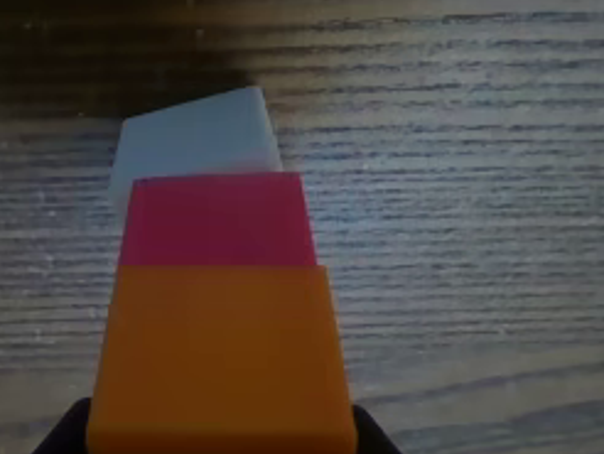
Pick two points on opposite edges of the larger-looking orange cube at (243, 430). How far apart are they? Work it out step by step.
Real span ≈ 2.6 cm
Endpoints: (89, 430), (354, 430)
Span in the image = 354 - 89 = 265 px
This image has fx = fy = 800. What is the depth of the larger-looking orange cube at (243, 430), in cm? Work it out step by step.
Depth = focal length × real span / span in the image = 800 × 2.6 / 265 = 7.8 cm
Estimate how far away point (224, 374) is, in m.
0.082
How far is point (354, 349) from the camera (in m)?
0.168
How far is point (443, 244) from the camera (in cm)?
15.7
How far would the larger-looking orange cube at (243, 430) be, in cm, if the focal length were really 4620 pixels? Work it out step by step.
Depth = focal length × real span / span in the image = 4620 × 2.6 / 265 = 45.3 cm
